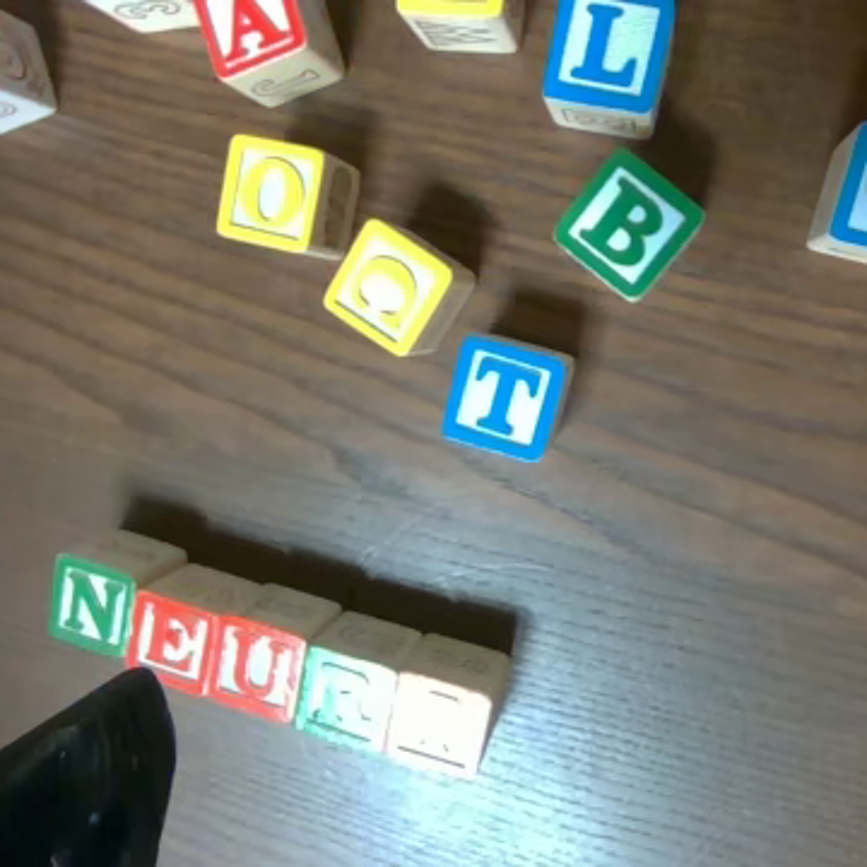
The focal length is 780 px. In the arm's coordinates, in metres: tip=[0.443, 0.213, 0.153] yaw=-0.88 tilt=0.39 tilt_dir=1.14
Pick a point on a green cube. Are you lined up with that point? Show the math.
Green cube: pixel (629, 225)
Spot straight below the gripper: (598, 503)
Offset right in the image ≈ 0.009 m
Offset up in the image ≈ 0.080 m
Image right, in the arm's axes = (cos(yaw), sin(yaw)) = (cos(-0.88), sin(-0.88)) = (0.637, -0.771)
Image up, in the arm's axes = (-sin(yaw), cos(yaw)) = (0.771, 0.637)
Move = offset right · image right + offset up · image up = 0.009 · (0.637, -0.771) + 0.080 · (0.771, 0.637) = (0.067, 0.044) m
Target = tip + move = (0.443, 0.213) + (0.067, 0.044) = (0.510, 0.257) m
Distance to move = √(0.067² + 0.044²) = 0.080 m
Lined up (within 0.02 m)? 0.080 ≥ 0.02, so no
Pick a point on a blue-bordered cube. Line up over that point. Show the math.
Blue-bordered cube: pixel (511, 374)
Spot straight below the gripper: (598, 503)
Offset right in the image ≈ -0.022 m
Offset up in the image ≈ 0.041 m
Image right, in the arm's axes = (cos(yaw), sin(yaw)) = (cos(-0.88), sin(-0.88)) = (0.637, -0.771)
Image up, in the arm's axes = (-sin(yaw), cos(yaw)) = (0.771, 0.637)
Move = offset right · image right + offset up · image up = -0.022 · (0.637, -0.771) + 0.041 · (0.771, 0.637) = (0.018, 0.043) m
Target = tip + move = (0.443, 0.213) + (0.018, 0.043) = (0.461, 0.256) m
Distance to move = √(0.018² + 0.043²) = 0.047 m
Lined up before the move (within 0.02 m)? 0.047 ≥ 0.02, so no
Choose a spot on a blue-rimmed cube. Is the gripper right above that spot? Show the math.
Blue-rimmed cube: pixel (608, 56)
Spot straight below the gripper: (598, 503)
Offset right in the image ≈ 0.004 m
Offset up in the image ≈ 0.124 m
Image right, in the arm's axes = (cos(yaw), sin(yaw)) = (cos(-0.88), sin(-0.88)) = (0.637, -0.771)
Image up, in the arm's axes = (-sin(yaw), cos(yaw)) = (0.771, 0.637)
Move = offset right · image right + offset up · image up = 0.004 · (0.637, -0.771) + 0.124 · (0.771, 0.637) = (0.098, 0.076) m
Target = tip + move = (0.443, 0.213) + (0.098, 0.076) = (0.541, 0.289) m
Distance to move = √(0.098² + 0.076²) = 0.124 m
Lined up (within 0.02 m)? 0.124 ≥ 0.02, so no
